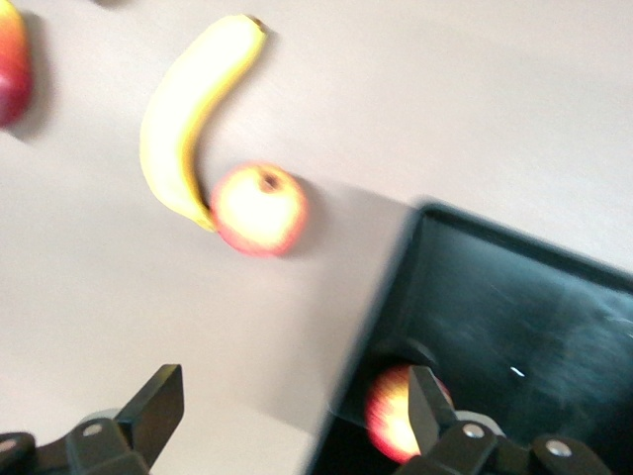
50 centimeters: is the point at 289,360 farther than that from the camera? No
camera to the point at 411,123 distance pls Looking through the camera, the point at 411,123 is about 33.8 centimeters away.
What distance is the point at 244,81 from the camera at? The distance between the lens and the point at 244,81 is 35.5 centimeters.
